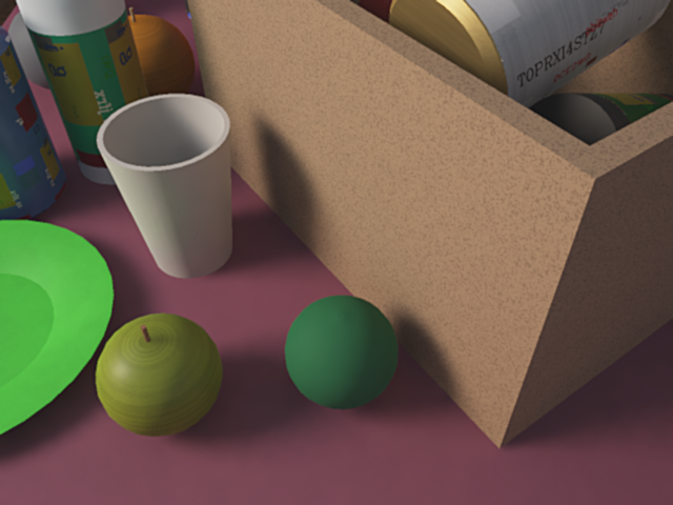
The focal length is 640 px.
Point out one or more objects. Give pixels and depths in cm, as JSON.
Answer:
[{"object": "cup", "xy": [179, 193], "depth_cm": 33.7}, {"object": "ball", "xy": [341, 351], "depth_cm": 29.3}]

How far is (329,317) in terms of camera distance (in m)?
0.301

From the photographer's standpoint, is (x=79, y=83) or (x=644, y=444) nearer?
(x=644, y=444)

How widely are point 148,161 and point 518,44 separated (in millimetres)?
231

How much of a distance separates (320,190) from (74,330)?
0.515 ft

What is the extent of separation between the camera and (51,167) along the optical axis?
428 millimetres

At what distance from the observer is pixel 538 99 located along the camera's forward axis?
0.275 meters

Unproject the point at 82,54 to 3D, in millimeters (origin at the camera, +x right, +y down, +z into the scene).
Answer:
(-154, -120, 388)

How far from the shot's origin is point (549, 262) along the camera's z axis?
0.225 m

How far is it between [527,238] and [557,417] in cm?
13.8

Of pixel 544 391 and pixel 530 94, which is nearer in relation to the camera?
pixel 530 94

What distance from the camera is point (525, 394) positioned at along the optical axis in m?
0.284

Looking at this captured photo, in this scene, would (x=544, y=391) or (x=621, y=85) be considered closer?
(x=544, y=391)

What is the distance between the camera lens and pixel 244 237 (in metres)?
0.420

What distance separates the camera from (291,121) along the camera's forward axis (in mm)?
352

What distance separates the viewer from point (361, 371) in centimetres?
29.5

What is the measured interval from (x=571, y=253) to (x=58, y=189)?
0.353 m

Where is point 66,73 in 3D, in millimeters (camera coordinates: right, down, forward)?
(-167, -111, 396)
